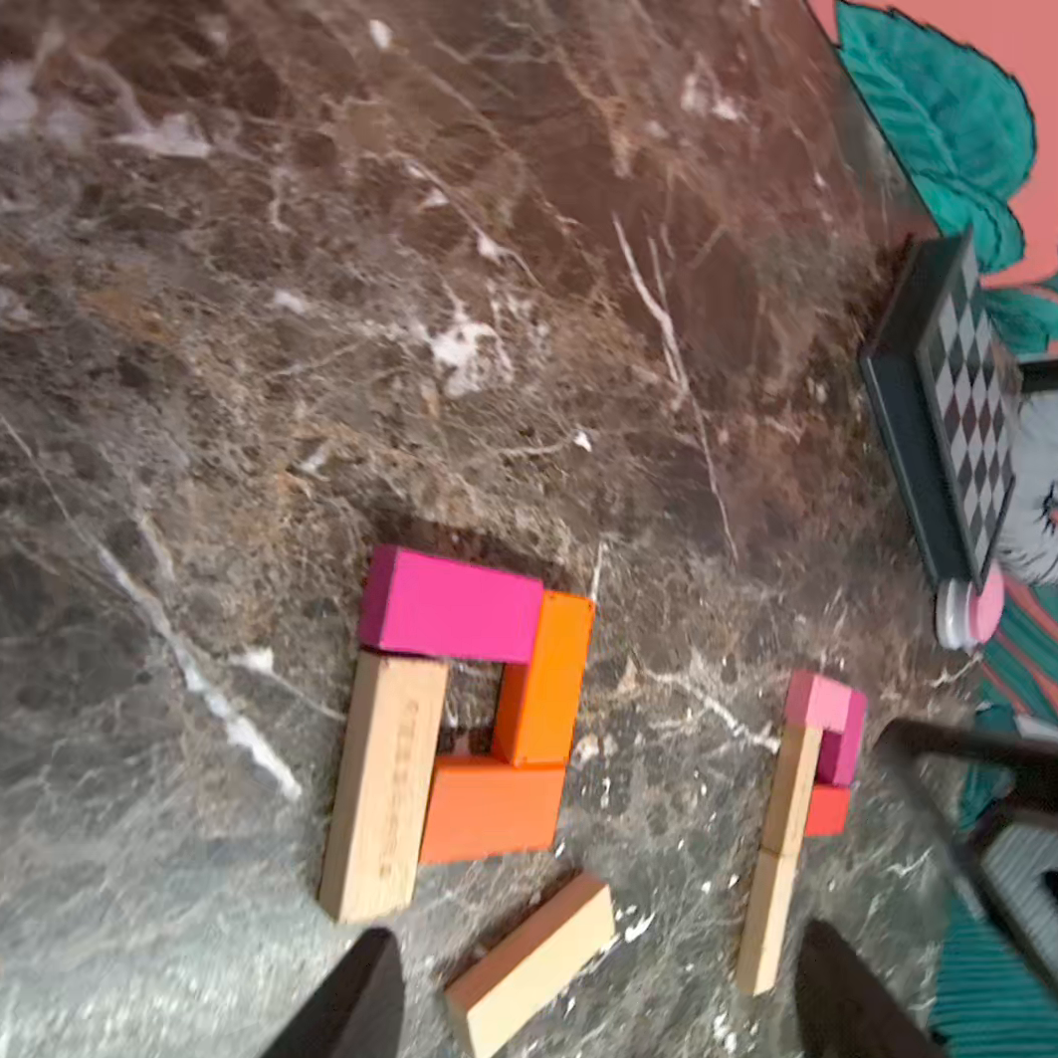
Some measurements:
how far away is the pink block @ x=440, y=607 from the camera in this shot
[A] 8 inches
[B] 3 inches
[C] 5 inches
A
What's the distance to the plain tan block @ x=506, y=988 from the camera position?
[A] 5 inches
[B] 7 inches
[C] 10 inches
C
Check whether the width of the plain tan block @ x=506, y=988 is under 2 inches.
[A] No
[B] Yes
B
